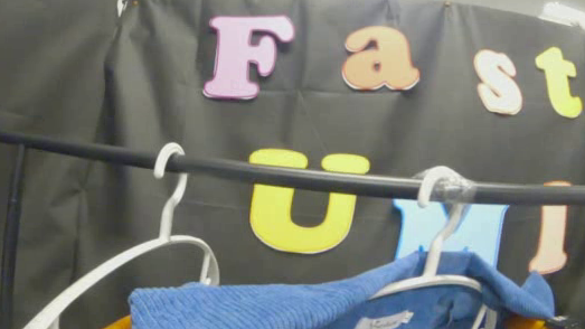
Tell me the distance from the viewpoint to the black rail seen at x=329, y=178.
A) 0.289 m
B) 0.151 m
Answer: A)
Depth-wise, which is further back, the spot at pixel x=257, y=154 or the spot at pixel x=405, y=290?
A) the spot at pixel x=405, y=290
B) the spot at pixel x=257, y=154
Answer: B)
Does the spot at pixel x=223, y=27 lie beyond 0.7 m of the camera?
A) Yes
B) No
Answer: A)
